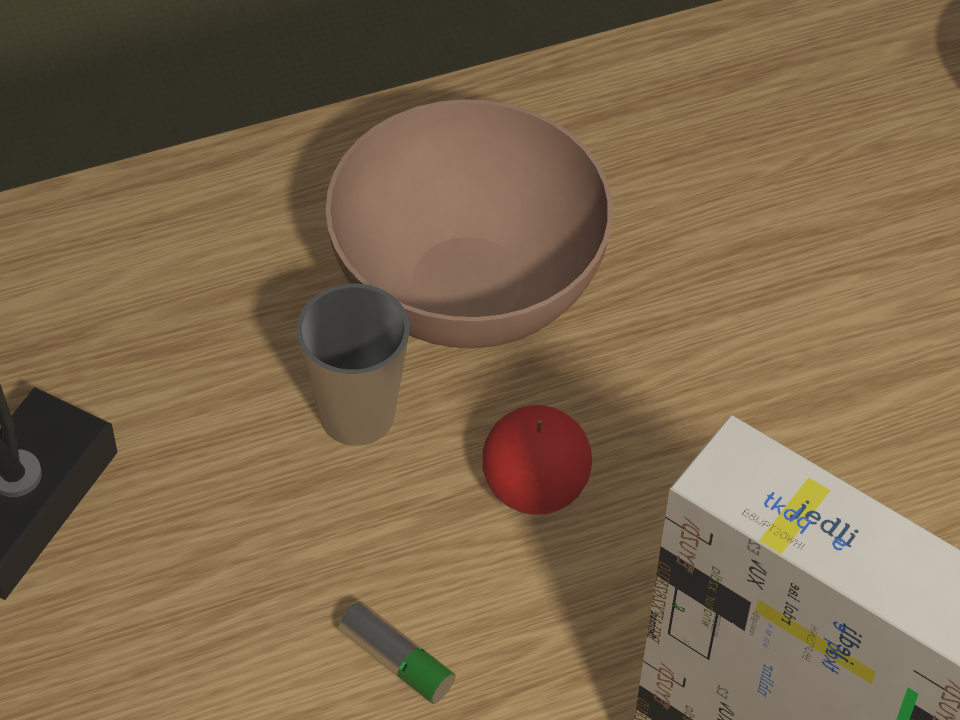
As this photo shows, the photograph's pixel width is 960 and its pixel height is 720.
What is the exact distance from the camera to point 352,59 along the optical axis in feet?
9.08

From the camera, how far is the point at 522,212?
1477 mm

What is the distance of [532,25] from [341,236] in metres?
1.43

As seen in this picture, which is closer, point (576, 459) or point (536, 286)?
point (576, 459)

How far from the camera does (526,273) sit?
1.46 meters

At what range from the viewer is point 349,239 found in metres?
1.43

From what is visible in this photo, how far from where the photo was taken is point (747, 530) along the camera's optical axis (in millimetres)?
1030

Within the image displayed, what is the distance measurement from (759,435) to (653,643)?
0.15 metres

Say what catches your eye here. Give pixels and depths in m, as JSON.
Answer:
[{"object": "cup", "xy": [354, 343], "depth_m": 1.384}]

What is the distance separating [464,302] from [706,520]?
43.6 centimetres

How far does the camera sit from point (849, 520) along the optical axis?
1034 millimetres

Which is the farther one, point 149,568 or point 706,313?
point 706,313

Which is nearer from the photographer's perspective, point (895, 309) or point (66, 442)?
point (66, 442)

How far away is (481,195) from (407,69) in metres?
1.30

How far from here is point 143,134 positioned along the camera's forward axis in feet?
8.83

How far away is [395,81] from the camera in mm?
2748

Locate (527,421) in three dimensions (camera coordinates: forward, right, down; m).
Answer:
(1.331, 0.027, 0.035)

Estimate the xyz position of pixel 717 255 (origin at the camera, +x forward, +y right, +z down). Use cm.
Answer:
(148.0, 15.2, -6.7)
